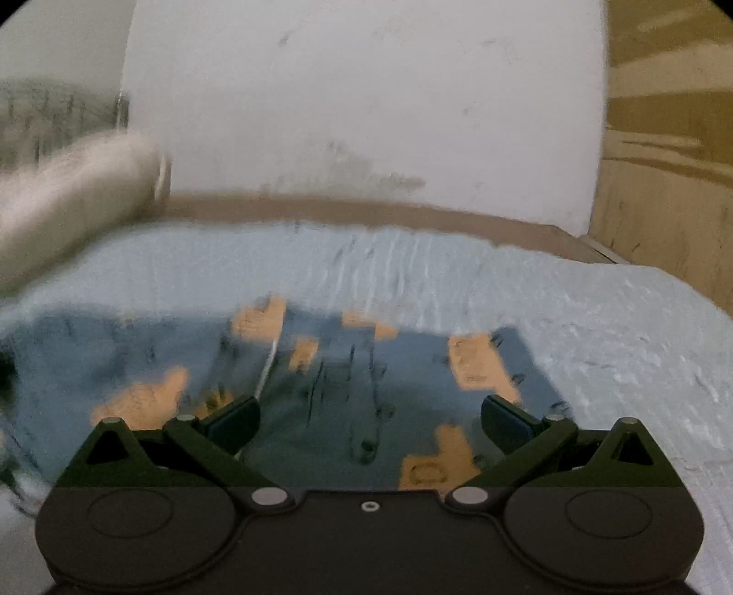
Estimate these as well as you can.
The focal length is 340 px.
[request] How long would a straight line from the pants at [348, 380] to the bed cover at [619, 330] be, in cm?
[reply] Just about 30.2 cm.
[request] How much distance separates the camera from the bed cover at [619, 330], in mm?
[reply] The bed cover at [619, 330] sits about 301 mm away.
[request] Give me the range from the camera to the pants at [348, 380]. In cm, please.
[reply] Maybe 19.9 cm.
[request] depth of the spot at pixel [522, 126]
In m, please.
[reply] Its depth is about 1.105 m.
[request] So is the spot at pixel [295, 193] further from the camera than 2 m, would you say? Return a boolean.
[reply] False
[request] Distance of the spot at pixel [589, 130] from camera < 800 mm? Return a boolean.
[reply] False
